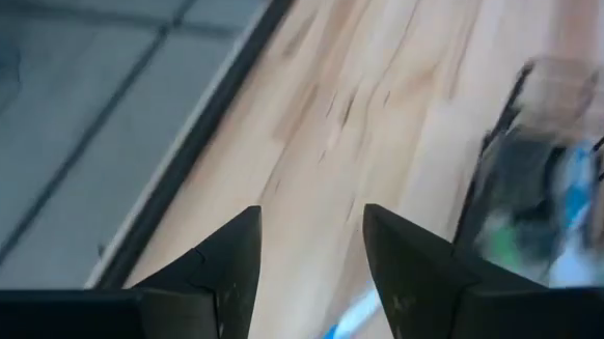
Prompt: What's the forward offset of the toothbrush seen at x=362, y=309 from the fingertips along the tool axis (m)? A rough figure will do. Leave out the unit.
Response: 0.12

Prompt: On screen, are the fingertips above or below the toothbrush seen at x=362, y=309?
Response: above

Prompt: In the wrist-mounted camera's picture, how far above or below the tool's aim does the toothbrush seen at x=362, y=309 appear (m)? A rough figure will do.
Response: 0.16 down

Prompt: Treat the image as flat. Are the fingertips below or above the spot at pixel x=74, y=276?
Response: above

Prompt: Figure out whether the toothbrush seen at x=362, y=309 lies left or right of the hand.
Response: right

